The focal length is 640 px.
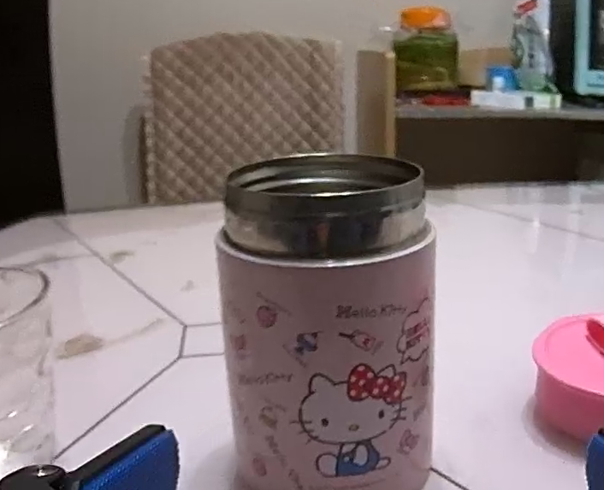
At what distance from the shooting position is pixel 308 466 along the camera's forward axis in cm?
22.8

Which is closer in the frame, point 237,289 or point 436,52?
point 237,289

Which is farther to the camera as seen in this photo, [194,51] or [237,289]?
[194,51]

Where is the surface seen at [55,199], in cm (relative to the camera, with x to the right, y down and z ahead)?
(-121.3, -22.8, 296.9)

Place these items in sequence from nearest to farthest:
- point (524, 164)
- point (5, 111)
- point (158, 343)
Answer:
point (158, 343) < point (524, 164) < point (5, 111)

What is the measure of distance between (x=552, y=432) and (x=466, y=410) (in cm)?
4.5

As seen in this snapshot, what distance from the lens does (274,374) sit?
0.725 feet

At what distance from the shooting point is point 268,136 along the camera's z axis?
134.0 cm

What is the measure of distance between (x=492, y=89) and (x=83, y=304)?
1.174 meters

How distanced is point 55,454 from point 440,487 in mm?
180

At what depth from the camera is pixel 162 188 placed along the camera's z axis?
52.52 inches

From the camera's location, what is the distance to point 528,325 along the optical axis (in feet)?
1.291

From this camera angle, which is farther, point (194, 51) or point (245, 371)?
point (194, 51)

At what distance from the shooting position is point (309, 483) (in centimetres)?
23.0

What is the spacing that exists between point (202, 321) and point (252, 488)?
0.184 m

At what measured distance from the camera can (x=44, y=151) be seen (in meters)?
2.907

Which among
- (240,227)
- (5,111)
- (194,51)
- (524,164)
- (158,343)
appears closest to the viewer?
(240,227)

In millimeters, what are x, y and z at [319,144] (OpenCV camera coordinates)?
(35, -215, 1356)

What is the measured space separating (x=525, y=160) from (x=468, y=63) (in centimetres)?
26.9

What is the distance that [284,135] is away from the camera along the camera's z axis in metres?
1.345

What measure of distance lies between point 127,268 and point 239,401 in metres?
0.318

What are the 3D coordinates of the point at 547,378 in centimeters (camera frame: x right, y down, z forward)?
(11.0, 6.0, 27.0)

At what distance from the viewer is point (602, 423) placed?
251 mm
